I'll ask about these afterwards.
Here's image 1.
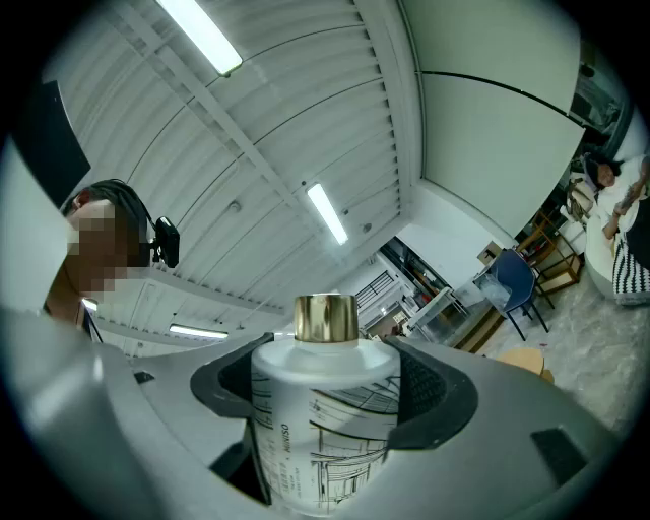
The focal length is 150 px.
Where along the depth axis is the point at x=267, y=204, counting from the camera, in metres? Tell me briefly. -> Somewhere near 1.71 m.
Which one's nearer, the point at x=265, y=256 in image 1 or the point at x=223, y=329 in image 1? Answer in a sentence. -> It looks like the point at x=265, y=256 in image 1 is nearer.
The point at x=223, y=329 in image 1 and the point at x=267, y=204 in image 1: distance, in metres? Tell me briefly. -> Around 3.05 m, point to point.
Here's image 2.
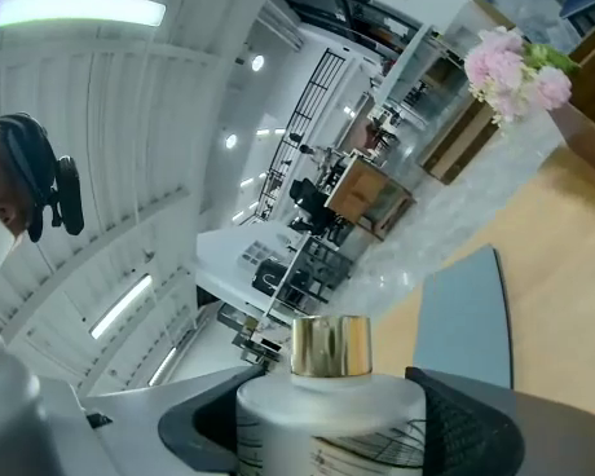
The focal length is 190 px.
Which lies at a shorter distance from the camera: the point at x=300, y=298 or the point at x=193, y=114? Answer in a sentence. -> That's the point at x=193, y=114.
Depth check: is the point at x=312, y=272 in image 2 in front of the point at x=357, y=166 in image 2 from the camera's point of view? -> No
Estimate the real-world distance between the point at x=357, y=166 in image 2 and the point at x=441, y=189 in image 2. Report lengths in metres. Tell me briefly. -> 0.79 m
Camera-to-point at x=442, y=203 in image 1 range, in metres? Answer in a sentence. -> The depth is 2.13 m.
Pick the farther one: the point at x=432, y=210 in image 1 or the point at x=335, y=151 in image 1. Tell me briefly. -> The point at x=432, y=210 in image 1, by depth.
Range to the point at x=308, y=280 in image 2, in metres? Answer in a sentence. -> The camera is 3.01 m from the point at x=308, y=280 in image 2.
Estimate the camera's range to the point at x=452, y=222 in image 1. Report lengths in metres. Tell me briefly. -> Roughly 2.18 m from the viewpoint.
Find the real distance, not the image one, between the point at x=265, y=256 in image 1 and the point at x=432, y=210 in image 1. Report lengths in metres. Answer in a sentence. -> I'd say 3.07 m.
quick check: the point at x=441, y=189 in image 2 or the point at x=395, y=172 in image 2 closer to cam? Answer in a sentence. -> The point at x=441, y=189 in image 2 is closer to the camera.
